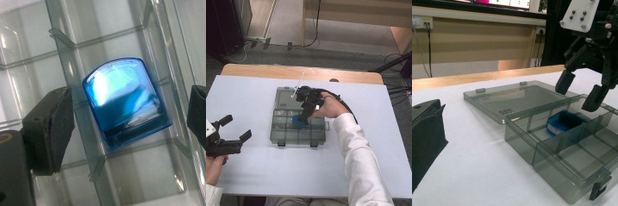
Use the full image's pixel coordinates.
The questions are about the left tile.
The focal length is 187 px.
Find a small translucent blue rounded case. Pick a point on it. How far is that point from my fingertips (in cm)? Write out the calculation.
Where the fingertips would meet: pixel (131, 113), depth: about 11.2 cm
Small translucent blue rounded case: pixel (126, 103), depth: about 13.5 cm
Ahead = object depth - fingertip depth = 13.5 - 11.2 = 2.3 cm
Right of the fingertips: about -0.2 cm
Down from the fingertips: about -0.6 cm
Total distance = sqrt(ahead^2 + right^2 + down^2) = sqrt(2.3^2 + (-0.2)^2 + (-0.6)^2) = 2.4 cm
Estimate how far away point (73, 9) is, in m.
0.159
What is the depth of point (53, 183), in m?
0.163
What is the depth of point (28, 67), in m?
0.162
